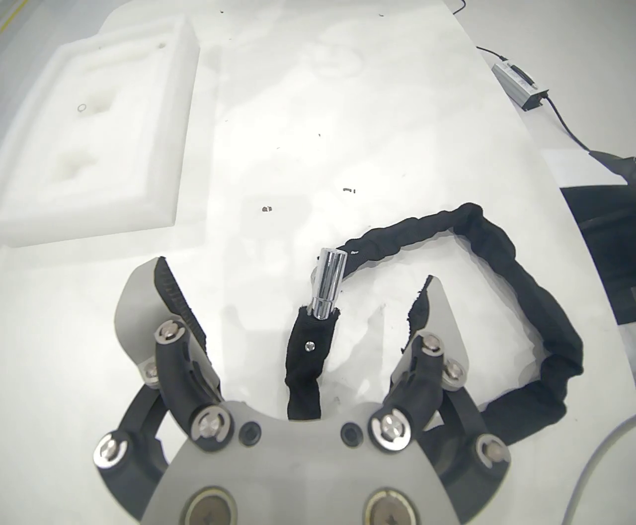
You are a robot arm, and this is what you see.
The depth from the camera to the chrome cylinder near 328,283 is 15.6 cm.
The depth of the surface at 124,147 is 21.8 cm.
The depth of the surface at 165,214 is 21.6 cm.
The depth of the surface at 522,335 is 17.3 cm.
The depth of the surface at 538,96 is 98.6 cm.
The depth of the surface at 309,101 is 27.1 cm.
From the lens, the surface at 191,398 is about 6.8 cm away.
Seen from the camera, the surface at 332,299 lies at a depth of 16.0 cm.
